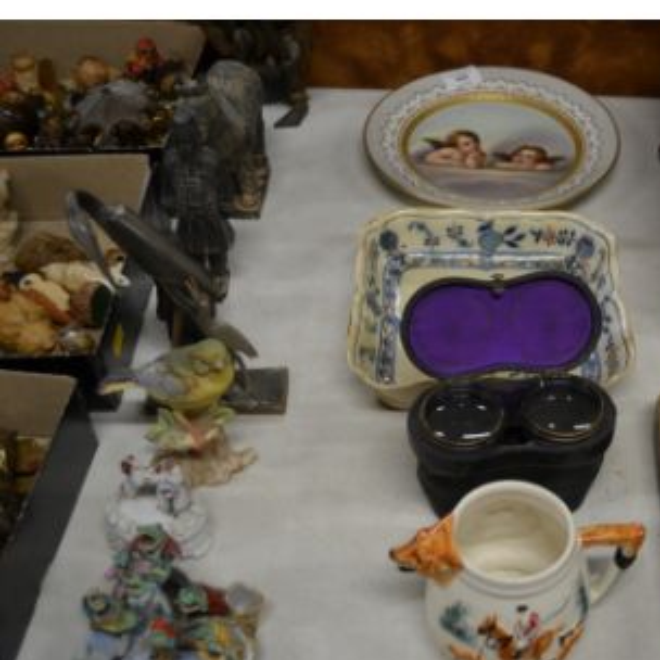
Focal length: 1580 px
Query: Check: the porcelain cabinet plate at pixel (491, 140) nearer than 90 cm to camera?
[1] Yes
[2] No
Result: [2] No
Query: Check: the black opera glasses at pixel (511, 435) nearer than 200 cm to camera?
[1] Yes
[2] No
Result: [1] Yes
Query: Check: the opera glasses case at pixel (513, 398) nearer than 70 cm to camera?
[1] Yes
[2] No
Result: [2] No
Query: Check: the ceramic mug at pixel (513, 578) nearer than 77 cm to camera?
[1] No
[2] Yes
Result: [1] No
